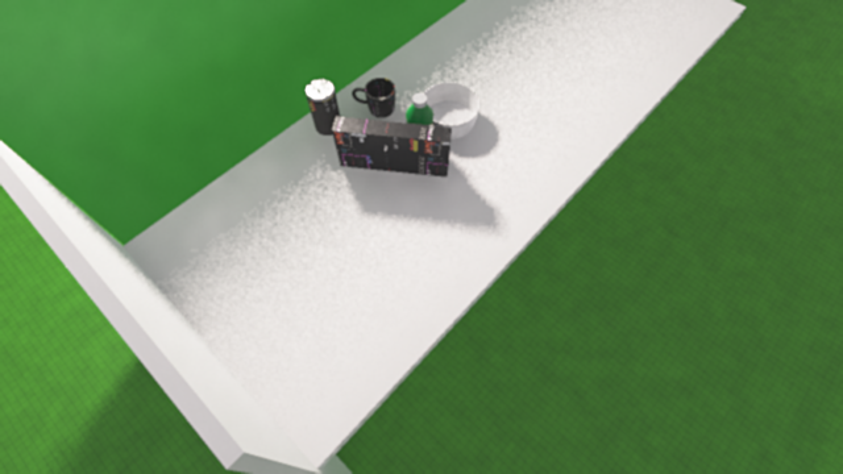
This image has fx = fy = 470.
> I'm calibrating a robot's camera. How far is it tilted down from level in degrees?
61
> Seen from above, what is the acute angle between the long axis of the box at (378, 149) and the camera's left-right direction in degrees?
7
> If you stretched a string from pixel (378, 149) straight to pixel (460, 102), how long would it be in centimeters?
29.4
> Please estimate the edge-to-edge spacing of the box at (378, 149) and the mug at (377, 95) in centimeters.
11.4
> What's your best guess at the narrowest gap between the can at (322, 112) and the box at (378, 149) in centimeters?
6.0
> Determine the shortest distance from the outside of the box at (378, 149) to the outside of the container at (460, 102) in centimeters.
6.6
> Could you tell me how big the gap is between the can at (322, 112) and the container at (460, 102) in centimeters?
19.4
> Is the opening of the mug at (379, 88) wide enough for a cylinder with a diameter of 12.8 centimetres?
no
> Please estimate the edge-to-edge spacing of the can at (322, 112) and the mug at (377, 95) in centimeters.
5.5
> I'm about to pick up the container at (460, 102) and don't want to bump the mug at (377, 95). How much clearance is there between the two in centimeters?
6.5
